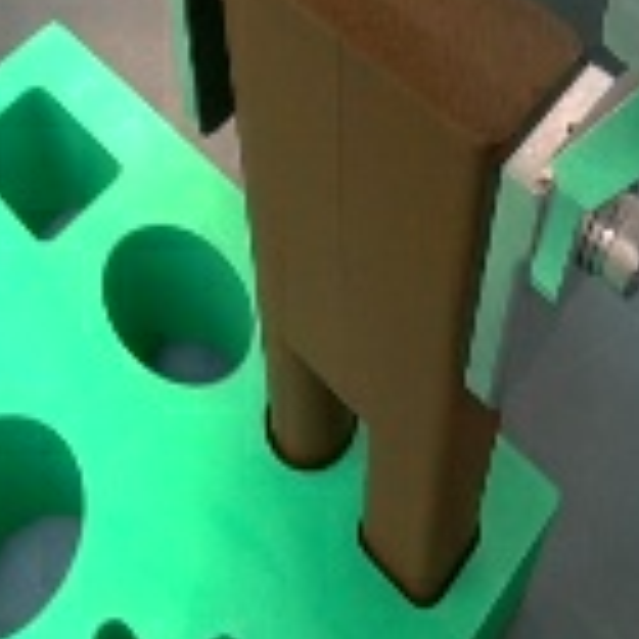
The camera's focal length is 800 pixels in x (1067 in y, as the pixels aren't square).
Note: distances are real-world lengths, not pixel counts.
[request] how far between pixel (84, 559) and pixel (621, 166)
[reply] 6.3 in
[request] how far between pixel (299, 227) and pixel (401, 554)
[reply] 2.8 in
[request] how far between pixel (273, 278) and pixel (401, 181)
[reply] 2.2 in
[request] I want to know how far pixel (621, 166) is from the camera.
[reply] 4.0 in
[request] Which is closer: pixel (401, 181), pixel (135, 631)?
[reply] pixel (401, 181)
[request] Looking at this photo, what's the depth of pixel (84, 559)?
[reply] 8.3 in
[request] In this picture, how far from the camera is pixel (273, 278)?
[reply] 6.9 in
